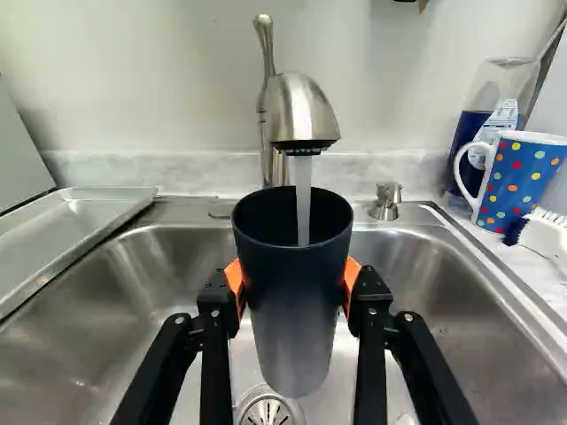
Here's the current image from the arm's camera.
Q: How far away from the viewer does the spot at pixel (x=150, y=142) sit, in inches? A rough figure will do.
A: The z-distance from the camera to the spot at pixel (x=150, y=142) is 18 in.
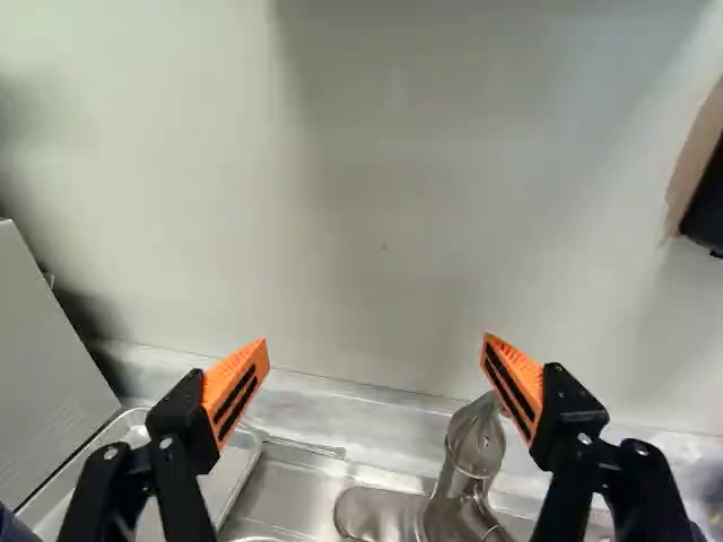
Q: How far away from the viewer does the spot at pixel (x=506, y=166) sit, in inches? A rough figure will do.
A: The z-distance from the camera to the spot at pixel (x=506, y=166) is 9 in.
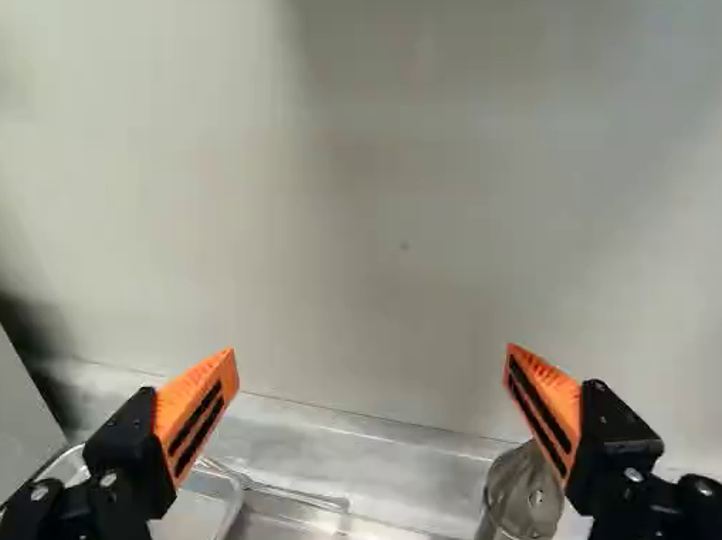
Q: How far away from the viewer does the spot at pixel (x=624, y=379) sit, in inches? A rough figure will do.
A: The z-distance from the camera to the spot at pixel (x=624, y=379) is 11 in.
